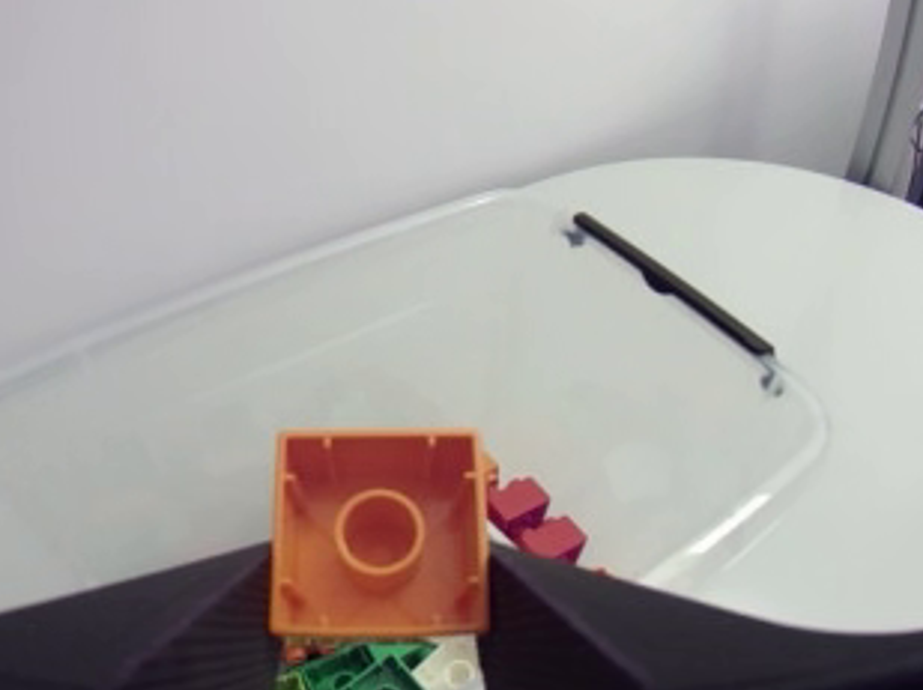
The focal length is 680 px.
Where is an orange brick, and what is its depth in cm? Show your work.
Pixel: (380, 524)
Opposite edges: (380, 431), (380, 640)
Size in pixels = 640 − 431 = 209 px
True size ≈ 3.2 cm
Depth = focal length × true size / size in pixels = 680 × 3.2 / 209 = 10.4 cm
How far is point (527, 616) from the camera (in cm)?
7.4
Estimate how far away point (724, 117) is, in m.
0.83
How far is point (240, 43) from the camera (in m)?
0.44
